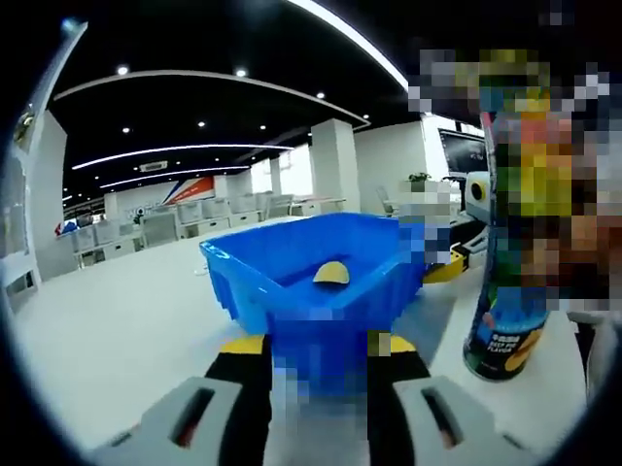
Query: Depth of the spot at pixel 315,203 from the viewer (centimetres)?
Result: Approx. 322.3 cm.
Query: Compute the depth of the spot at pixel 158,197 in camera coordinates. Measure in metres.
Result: Approx. 5.605 m.
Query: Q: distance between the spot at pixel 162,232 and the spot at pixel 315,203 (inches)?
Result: Approx. 88.7 in.
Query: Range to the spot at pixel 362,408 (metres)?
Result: Approx. 0.094 m.
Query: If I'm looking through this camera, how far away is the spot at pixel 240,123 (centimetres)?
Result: Approx. 387.4 cm.
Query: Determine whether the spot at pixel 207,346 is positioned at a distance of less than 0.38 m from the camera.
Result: Yes.
